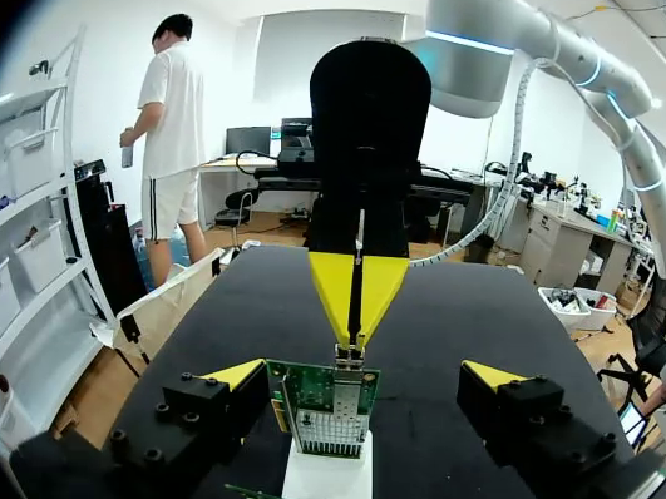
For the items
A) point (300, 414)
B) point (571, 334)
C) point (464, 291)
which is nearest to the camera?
point (300, 414)

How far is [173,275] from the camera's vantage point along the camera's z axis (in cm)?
109.1

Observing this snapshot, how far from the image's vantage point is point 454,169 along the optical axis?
2471mm

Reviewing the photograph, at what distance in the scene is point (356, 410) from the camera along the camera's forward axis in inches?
5.64

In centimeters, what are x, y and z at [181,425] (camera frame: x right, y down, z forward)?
(-4.5, 4.8, 5.3)

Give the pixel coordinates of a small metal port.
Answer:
(350, 357)

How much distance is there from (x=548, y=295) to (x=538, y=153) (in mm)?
1798

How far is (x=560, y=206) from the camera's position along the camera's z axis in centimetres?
138.0

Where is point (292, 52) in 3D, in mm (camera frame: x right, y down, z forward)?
(-525, -2253, 2371)

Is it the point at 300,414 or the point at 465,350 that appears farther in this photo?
the point at 465,350

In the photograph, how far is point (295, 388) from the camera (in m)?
0.145

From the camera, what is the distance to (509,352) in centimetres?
31.5

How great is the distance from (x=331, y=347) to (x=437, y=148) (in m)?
2.765

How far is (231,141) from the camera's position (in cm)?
282.0

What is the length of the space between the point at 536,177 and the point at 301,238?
7.148ft

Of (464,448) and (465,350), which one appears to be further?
(465,350)

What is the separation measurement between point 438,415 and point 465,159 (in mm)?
2904

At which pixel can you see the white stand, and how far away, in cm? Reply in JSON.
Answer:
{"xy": [325, 488], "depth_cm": 16.2}

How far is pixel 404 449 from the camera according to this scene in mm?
204
